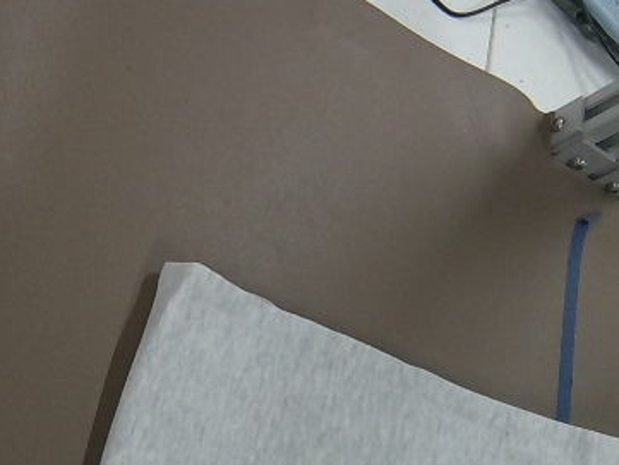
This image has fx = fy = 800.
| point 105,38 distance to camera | 35.3cm. |
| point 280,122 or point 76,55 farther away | Point 280,122. |
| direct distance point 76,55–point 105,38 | 1.8cm. |
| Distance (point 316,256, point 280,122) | 6.8cm. |
